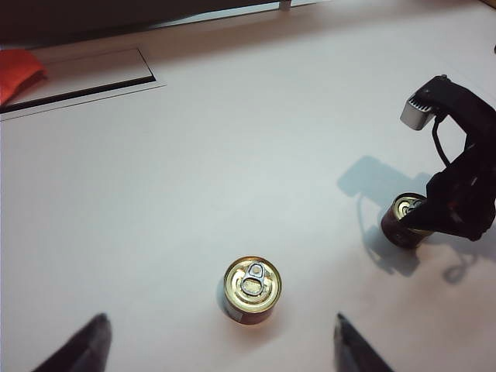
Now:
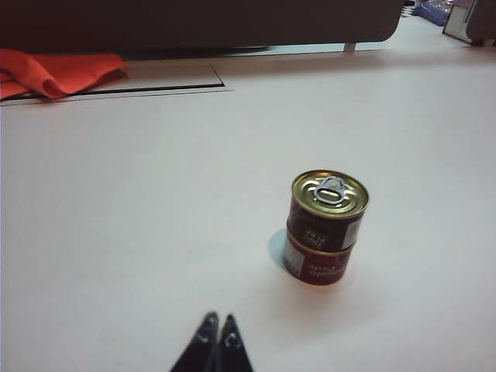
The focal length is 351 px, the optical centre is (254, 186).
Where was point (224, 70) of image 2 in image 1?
[152, 54]
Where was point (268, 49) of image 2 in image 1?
[198, 11]
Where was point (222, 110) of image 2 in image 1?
[156, 119]
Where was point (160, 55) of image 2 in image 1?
[77, 34]
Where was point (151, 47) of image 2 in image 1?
[66, 32]
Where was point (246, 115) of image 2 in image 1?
[182, 124]
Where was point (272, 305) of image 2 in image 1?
[217, 353]
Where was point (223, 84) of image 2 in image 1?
[154, 78]
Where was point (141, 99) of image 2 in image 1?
[67, 112]
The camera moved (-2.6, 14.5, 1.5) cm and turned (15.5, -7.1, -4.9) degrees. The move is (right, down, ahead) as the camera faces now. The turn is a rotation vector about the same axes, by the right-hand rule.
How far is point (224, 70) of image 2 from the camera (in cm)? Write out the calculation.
Same point in image 1: (152, 54)
Lens distortion: small
With the camera's turn undone = (152, 54) rotated by (-15.5, 7.1, 4.9) degrees = (209, 151)
Shift in y = 151 − 70 = 81 px
Pixels from centre = 151 − 186 = -35 px
Depth = (focal length × move down − pixels from centre × move ahead) / shift = (351 × 14.5 − (-35) × 1.5) / 81 = (5089.5 − (-52.5)) / 81 = 5142 / 81 = 63.5 cm
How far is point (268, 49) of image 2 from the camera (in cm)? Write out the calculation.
Same point in image 1: (198, 11)
Lens distortion: small
With the camera's turn undone = (198, 11) rotated by (-15.5, 7.1, 4.9) degrees = (255, 117)
Shift in y = 117 − 49 = 68 px
Pixels from centre = 117 − 186 = -69 px
Depth = (focal length × move down − pixels from centre × move ahead) / shift = (351 × 14.5 − (-69) × 1.5) / 68 = (5089.5 − (-103.5)) / 68 = 5193 / 68 = 76.4 cm
